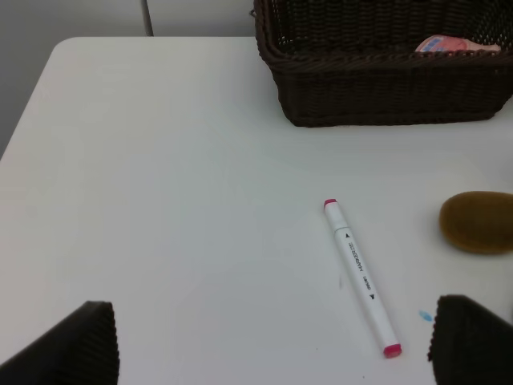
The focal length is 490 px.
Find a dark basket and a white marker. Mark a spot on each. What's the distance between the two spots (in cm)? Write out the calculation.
Dark basket: pixel (385, 96), depth ≈ 51.5 cm
White marker: pixel (361, 277), depth ≈ 40.4 cm
Difference in the image plane ≈ 17.7 cm
Depth difference = 51.5 - 40.4 = 11.1 cm
Total distance = √(difference in the image plane² + depth difference²) = √(17.7² + 11.1²) = 20.9 cm
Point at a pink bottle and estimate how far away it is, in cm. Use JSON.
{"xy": [453, 44], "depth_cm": 59.9}
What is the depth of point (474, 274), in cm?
42.2
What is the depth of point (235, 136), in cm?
54.5
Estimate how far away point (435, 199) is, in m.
0.480
